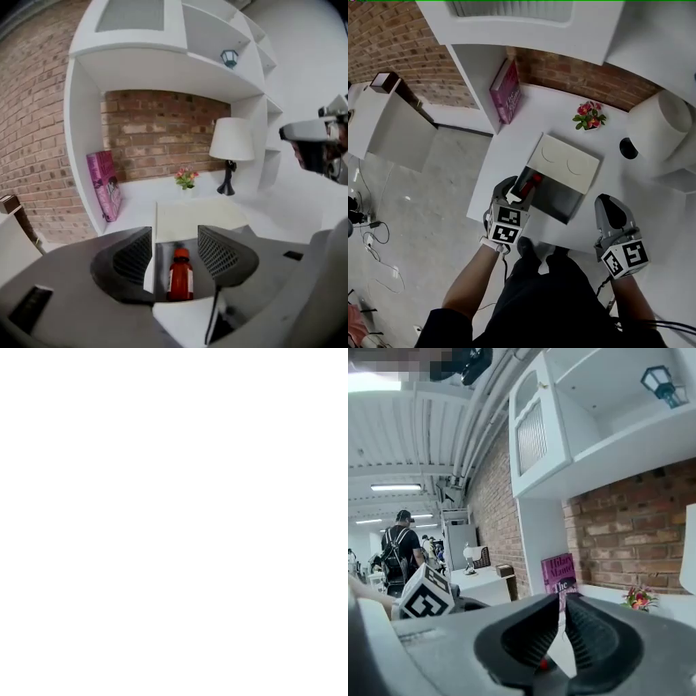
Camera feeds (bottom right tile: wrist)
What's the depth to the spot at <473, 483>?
Judging by eye, the spot at <473, 483> is 297 cm from the camera.
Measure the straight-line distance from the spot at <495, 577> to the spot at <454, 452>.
From the spot at <495, 577> to the spot at <454, 452> it is 253 cm.
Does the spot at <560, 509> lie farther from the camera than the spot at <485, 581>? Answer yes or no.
No.
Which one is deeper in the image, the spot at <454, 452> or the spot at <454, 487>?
Checking the spot at <454, 487> against the spot at <454, 452>, the farther from the camera turns out to be the spot at <454, 487>.
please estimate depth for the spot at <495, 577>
Looking through the camera, the spot at <495, 577> is about 139 cm away.
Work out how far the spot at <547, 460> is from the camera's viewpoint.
The distance from the camera to the spot at <547, 460> is 34 cm.
